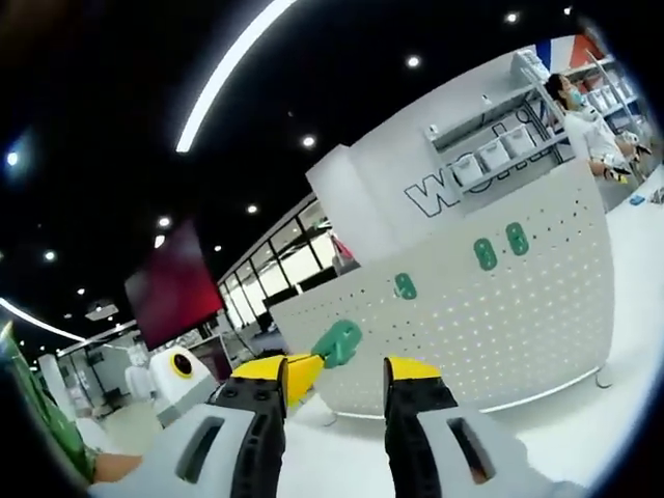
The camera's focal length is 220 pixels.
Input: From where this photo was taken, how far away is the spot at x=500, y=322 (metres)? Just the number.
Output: 0.243
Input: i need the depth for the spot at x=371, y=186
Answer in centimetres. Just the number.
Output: 278.2
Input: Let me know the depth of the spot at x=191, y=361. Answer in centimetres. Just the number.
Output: 16.5
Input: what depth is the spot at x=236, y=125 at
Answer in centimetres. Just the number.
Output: 208.4
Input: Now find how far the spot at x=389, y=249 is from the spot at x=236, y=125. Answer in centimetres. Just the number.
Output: 242.7
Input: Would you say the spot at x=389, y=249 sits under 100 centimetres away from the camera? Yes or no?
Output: No
